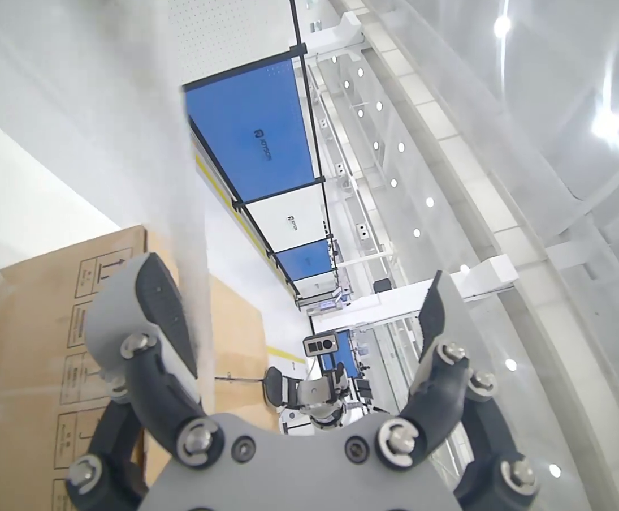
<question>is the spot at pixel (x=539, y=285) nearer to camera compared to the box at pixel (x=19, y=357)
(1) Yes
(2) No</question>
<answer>2</answer>
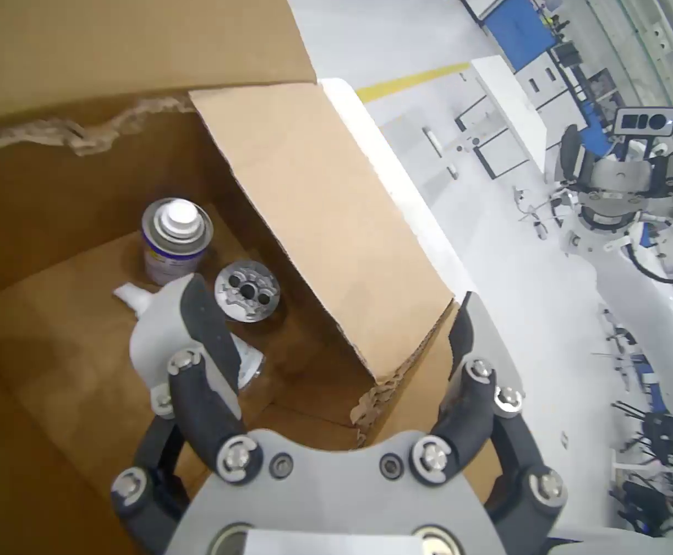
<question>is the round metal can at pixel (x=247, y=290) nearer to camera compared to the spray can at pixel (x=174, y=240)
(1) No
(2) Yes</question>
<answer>1</answer>
